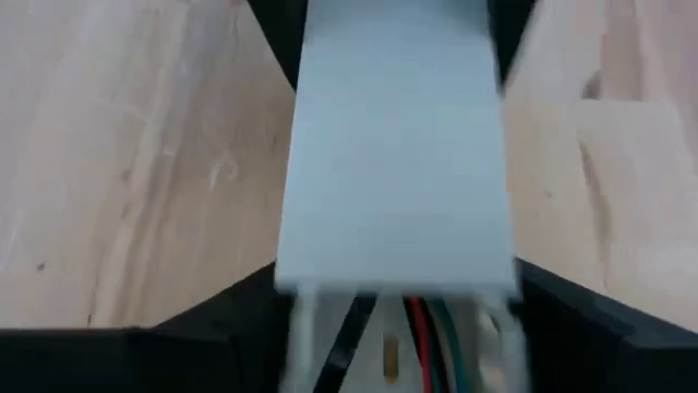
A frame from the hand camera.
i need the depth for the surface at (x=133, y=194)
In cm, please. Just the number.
13.5
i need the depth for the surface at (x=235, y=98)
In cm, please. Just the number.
15.2
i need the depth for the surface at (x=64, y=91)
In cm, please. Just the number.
14.8
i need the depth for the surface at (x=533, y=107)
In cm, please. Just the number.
16.0
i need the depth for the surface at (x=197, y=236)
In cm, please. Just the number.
13.2
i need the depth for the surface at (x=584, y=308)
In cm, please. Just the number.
6.6
